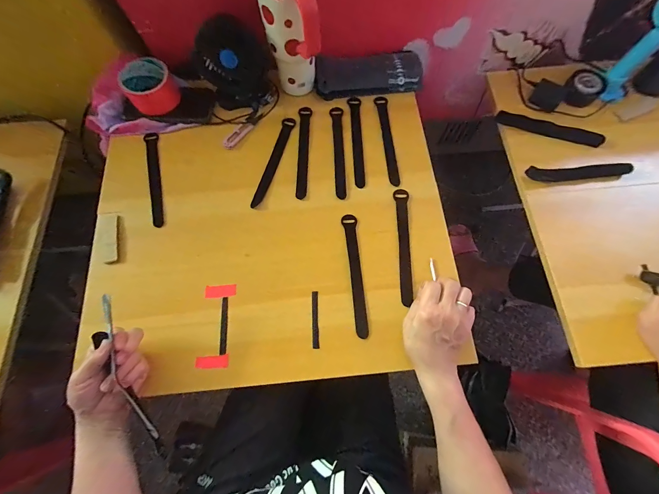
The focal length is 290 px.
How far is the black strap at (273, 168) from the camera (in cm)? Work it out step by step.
Endpoints: (290, 118), (256, 208)
Actual size ≈ 17.6 cm
Size in the image = √((290 - 256)² + (208 - 118)²) = 96 px
Depth = focal length · actual size / size in the image = 290 · 17.6 / 96 = 53.2 cm
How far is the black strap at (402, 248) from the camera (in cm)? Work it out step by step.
Endpoints: (400, 189), (406, 307)
Actual size ≈ 19.3 cm
Size in the image = √((406 - 400)² + (307 - 189)²) = 118 px
Depth = focal length · actual size / size in the image = 290 · 19.3 / 118 = 47.4 cm
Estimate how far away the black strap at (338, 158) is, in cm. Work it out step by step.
Endpoints: (336, 107), (340, 199)
Actual size ≈ 16.9 cm
Size in the image = √((340 - 336)² + (199 - 107)²) = 92 px
Depth = focal length · actual size / size in the image = 290 · 16.9 / 92 = 53.3 cm
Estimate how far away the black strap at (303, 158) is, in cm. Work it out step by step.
Endpoints: (305, 106), (302, 199)
Actual size ≈ 17.2 cm
Size in the image = √((305 - 302)² + (199 - 106)²) = 93 px
Depth = focal length · actual size / size in the image = 290 · 17.2 / 93 = 53.6 cm
